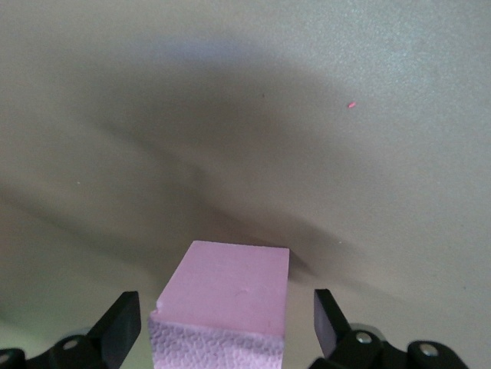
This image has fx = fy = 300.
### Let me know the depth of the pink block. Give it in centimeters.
approx. 12.2 cm

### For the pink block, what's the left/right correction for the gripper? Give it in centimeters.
0.2 cm to the left

